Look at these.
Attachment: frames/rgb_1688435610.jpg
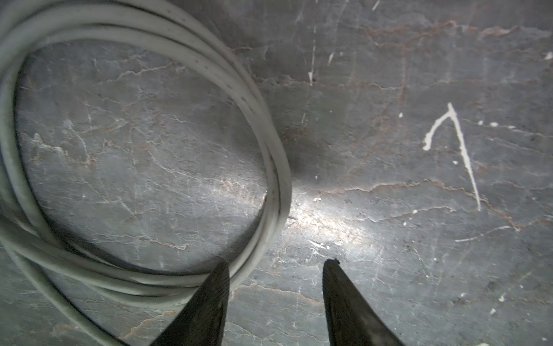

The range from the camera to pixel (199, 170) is 122 mm.
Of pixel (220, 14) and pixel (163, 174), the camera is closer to pixel (220, 14).
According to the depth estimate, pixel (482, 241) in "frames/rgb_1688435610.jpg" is 129 mm from the camera.
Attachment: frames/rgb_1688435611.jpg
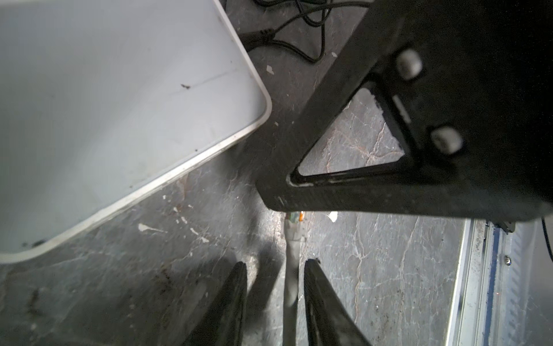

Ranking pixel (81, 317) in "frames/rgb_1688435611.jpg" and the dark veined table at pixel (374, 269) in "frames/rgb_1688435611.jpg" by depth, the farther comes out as the dark veined table at pixel (374, 269) in "frames/rgb_1688435611.jpg".
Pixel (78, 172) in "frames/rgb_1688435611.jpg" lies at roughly 61 mm from the camera.
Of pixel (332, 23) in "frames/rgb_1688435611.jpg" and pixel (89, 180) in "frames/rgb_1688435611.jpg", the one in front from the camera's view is pixel (89, 180) in "frames/rgb_1688435611.jpg".
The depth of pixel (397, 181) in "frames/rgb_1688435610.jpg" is 119 mm.
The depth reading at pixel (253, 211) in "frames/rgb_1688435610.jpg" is 129 mm.
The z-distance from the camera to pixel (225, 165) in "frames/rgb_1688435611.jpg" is 103 mm.
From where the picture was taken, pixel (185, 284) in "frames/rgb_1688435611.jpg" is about 89 mm away.
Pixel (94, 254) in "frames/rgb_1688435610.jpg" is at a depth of 146 mm.
